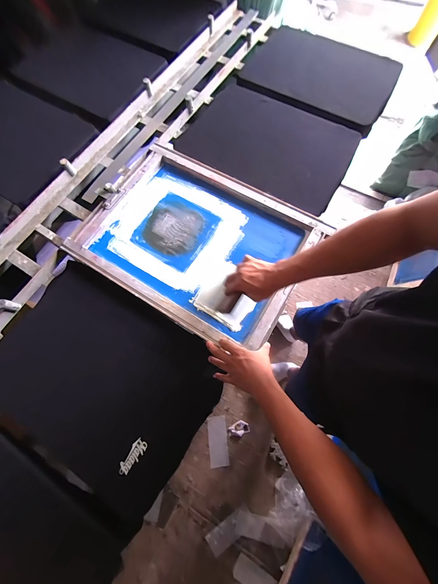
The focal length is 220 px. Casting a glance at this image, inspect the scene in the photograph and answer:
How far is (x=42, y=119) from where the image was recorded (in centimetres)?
84.7

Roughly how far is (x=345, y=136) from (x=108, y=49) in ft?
3.547

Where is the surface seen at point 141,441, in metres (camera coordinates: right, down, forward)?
(-0.186, 0.361, 0.532)

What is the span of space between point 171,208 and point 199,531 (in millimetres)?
1529

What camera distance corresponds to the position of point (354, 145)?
0.789 meters

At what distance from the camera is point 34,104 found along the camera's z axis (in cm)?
82.7

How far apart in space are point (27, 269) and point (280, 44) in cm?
143.4

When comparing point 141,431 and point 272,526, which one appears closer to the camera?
point 141,431

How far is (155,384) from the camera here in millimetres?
639

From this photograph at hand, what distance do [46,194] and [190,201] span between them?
490 mm

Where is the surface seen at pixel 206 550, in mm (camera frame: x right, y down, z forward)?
(-60, 1265, 1081)

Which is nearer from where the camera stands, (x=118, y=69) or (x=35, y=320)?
(x=35, y=320)

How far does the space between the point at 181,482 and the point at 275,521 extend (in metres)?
0.508

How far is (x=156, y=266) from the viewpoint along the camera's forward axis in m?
0.662

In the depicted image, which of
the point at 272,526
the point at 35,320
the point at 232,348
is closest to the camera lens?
the point at 232,348

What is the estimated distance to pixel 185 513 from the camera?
3.731 ft

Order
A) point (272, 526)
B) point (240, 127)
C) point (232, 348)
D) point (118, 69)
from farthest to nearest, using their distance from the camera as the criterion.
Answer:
1. point (272, 526)
2. point (118, 69)
3. point (240, 127)
4. point (232, 348)

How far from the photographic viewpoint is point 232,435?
123.2cm

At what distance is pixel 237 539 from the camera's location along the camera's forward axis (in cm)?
110.2

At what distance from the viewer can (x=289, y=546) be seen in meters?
1.059

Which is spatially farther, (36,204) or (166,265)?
(36,204)

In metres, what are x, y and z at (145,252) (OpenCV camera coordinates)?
(-0.225, -0.120, 0.673)

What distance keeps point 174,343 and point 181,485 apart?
1.013 metres
